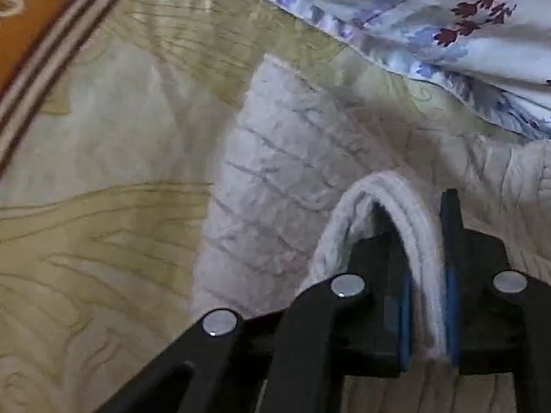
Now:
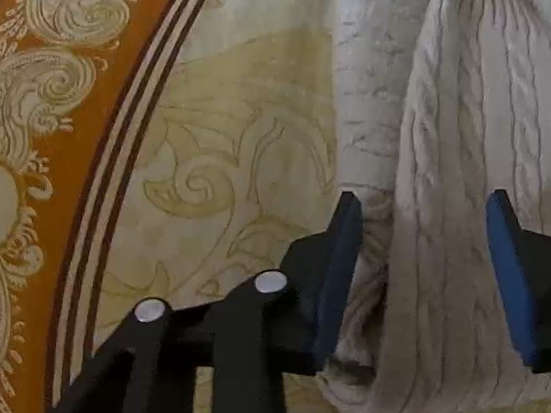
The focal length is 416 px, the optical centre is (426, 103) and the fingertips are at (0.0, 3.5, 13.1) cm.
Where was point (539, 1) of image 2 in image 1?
[517, 157]
